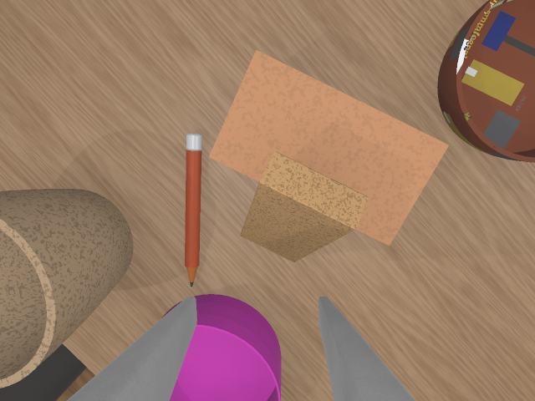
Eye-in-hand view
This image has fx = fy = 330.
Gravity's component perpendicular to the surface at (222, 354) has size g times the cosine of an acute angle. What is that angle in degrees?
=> 0°.
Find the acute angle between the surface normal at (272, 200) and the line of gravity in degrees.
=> 59°.
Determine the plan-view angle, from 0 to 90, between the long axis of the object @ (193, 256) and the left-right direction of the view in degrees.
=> 87°.
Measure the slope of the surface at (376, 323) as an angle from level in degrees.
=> 0°.
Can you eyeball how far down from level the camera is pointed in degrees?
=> 79°.
